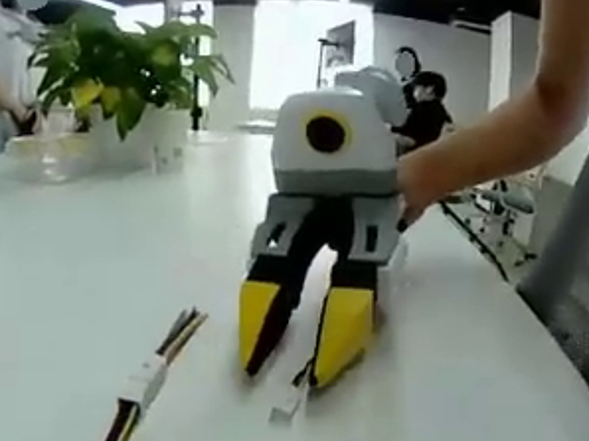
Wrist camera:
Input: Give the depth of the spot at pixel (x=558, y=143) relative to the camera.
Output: It's 35.1 cm away.
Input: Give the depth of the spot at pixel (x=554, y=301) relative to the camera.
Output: It's 28.9 cm away.
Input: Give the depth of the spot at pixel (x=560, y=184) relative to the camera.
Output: It's 322.0 cm away.
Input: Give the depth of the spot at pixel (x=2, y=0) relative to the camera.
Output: It's 118.1 cm away.
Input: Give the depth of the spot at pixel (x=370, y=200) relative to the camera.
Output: It's 25.4 cm away.
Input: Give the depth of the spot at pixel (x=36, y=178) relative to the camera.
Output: It's 63.5 cm away.
